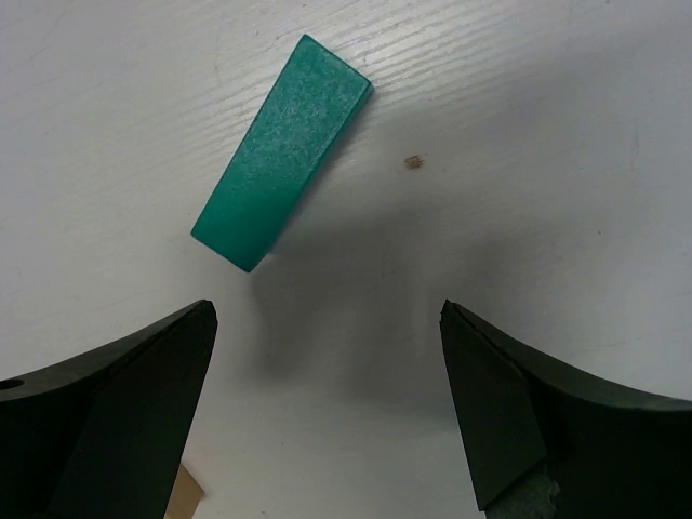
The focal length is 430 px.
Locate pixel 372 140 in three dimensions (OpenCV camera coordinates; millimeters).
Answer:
(9, -46, 153)

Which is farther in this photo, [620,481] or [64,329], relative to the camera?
[64,329]

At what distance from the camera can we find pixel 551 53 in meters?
0.139

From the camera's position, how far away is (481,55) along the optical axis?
5.55 inches

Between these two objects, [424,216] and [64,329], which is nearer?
[424,216]

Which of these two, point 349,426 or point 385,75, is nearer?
point 385,75

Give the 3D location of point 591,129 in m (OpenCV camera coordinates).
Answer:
(0.085, -0.047, 0.145)

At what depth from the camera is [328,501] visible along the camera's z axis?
208mm

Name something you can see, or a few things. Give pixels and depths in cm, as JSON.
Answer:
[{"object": "green block", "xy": [282, 151], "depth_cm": 13.6}]

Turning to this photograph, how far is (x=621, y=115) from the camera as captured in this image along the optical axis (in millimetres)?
142

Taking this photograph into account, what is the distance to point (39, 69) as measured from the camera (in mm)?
157

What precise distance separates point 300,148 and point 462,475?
16.3 centimetres

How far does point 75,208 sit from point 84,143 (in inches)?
1.09

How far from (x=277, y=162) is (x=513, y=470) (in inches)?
4.23

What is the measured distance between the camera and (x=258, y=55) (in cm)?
14.8

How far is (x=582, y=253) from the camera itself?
6.22 inches

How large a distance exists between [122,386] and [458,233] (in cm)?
12.1

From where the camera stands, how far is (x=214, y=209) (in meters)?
0.144
